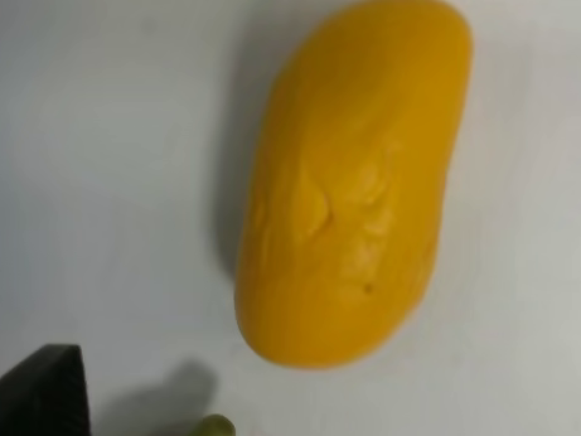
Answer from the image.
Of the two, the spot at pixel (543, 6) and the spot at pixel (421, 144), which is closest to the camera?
the spot at pixel (421, 144)
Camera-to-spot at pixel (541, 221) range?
26 centimeters
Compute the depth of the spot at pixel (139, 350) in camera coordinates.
28 centimeters
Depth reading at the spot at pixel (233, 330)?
28 centimeters
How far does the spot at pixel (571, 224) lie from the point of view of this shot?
26 centimeters
